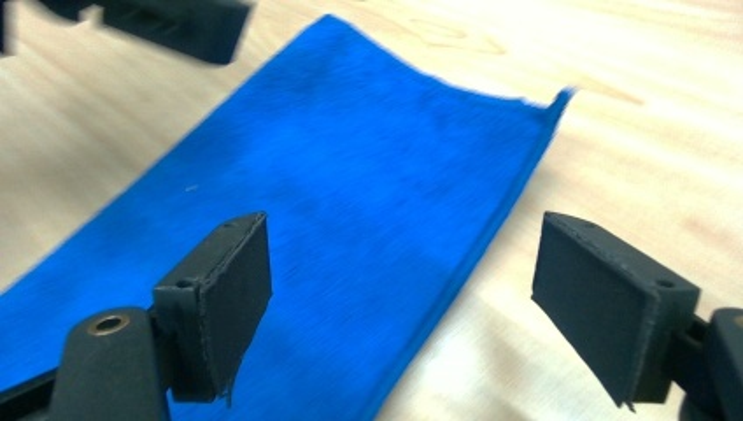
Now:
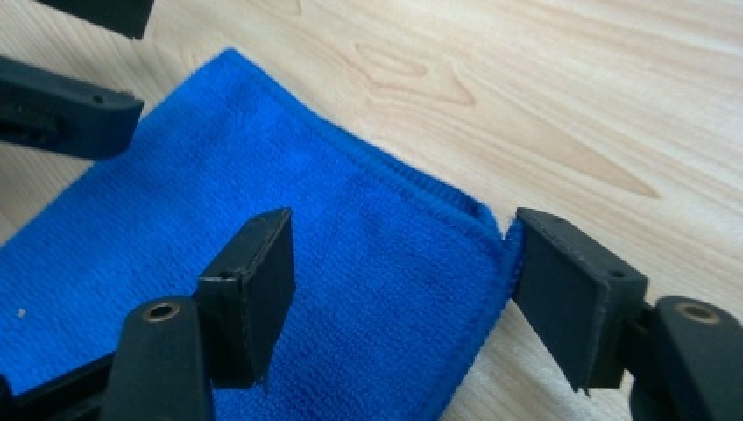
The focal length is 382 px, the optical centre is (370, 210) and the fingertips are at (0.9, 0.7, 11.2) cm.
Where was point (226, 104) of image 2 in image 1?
[328, 49]
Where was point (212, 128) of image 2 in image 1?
[318, 66]
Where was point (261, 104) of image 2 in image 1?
[353, 49]
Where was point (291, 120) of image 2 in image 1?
[376, 59]
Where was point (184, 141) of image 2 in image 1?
[298, 74]
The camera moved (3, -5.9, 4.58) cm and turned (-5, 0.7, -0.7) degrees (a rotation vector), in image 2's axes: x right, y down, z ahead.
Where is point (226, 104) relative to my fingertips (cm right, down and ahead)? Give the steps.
Match in image 1: (328, 49)
Lens distortion: small
Without the rotation = (328, 49) rotated by (5, -0.7, 0.7) degrees = (324, 7)
Disparity in x = 324 - 226 = 98 px
Pixels from centre = 324 - 370 = -46 px
Depth = (focal length × move right - pixels from centre × move ahead) / disparity = (382 × 3 - (-46) × 4.58) / 98 = (1146 - (-210.68)) / 98 = 1356.68 / 98 = 13.8 cm
Right of the camera = (x - centre x) × depth / focal length = (226 - 370) × 13.8 / 382 = -5.2 cm
Down from the camera = (y - centre y) × depth / focal length = (104 - 210) × 13.8 / 382 = -3.8 cm
Offset = (right, down, depth) - fingertips = (-5.2, -3.8, 13.8) - (0.9, 0.7, 11.2) = (-6.1, -4.5, 2.6) cm
Is that point where the fingertips would close? no
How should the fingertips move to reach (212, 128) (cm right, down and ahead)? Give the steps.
Match in image 1: (318, 66)
Lens distortion: small
Without the rotation = (318, 66) rotated by (5, -0.7, 0.7) degrees = (313, 26)
Disparity in y = 26 - 128 = -102 px
Pixels from centre = 26 - 210 = -184 px
Depth = (focal length × move down - pixels from centre × move ahead) / disparity = (382 × (-5.9) - (-184) × 4.58) / (-102) = (-2253.8 - (-842.72)) / (-102) = -1411.08 / (-102) = 13.8 cm
Right of the camera = (x - centre x) × depth / focal length = (212 - 370) × 13.8 / 382 = -5.7 cm
Down from the camera = (y - centre y) × depth / focal length = (128 - 210) × 13.8 / 382 = -3.0 cm
Offset = (right, down, depth) - fingertips = (-5.7, -3.0, 13.8) - (0.9, 0.7, 11.2) = (-6.6, -3.7, 2.6) cm
Is that point where the fingertips would close? no
